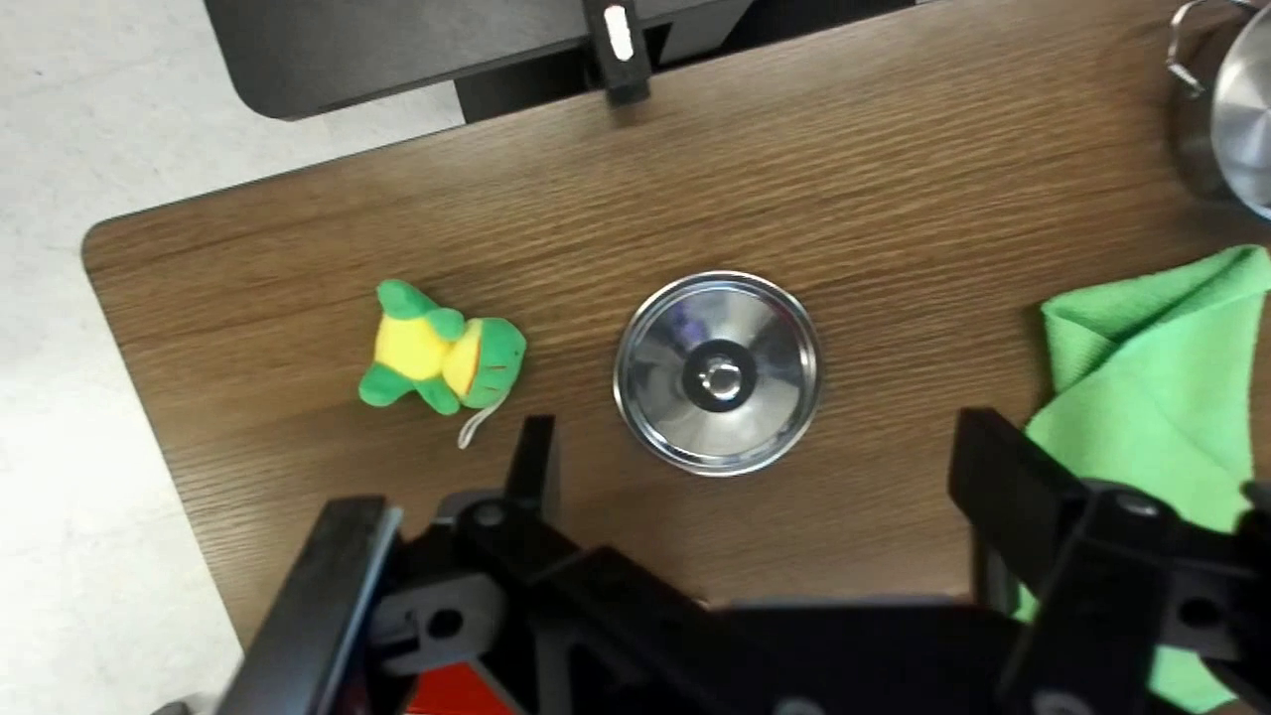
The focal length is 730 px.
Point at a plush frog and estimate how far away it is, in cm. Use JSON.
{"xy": [448, 356], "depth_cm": 29.7}
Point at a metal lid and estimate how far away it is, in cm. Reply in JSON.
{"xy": [717, 368], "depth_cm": 32.9}
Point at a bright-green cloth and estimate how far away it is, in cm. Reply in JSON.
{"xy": [1140, 425], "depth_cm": 32.6}
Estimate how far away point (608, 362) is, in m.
0.335
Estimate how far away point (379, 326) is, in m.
0.328
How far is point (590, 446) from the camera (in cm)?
34.4
